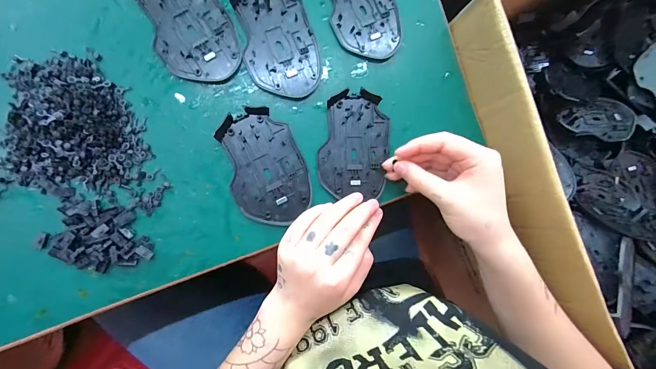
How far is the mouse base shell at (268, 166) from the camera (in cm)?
29.3
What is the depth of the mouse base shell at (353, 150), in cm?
30.9
